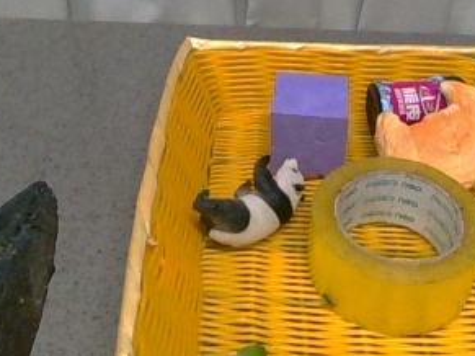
### To push the purple block near (x=312, y=102) off the farther of the photo's left and right edges, which side of it do I poke, right or left?
Right.

### If this photo were rotated 180 degrees, which would then sit nearer the top edge, the purple block near (x=312, y=102) or the tape?
The tape.

### Going straight to the purple block near (x=312, y=102) from the tape, does the wrist move toward the image's left or right side?
Left.

### If you pan a magnifier upward starting at the photo's bottom edge, which of the purple block near (x=312, y=102) or the tape does it pass over first?
The tape.

### After a left-right mirror of this image, would the tape sit in the right or left half?
Left.

